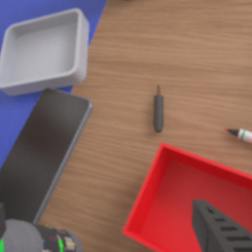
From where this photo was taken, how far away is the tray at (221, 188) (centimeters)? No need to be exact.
Approximately 28 centimeters
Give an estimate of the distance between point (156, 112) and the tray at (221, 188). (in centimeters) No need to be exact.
Approximately 10 centimeters
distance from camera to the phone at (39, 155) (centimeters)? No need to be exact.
Approximately 35 centimeters
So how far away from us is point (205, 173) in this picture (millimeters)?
Approximately 292 millimeters
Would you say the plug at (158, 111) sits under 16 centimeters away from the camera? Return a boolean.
False
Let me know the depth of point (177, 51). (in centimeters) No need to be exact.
Approximately 35 centimeters
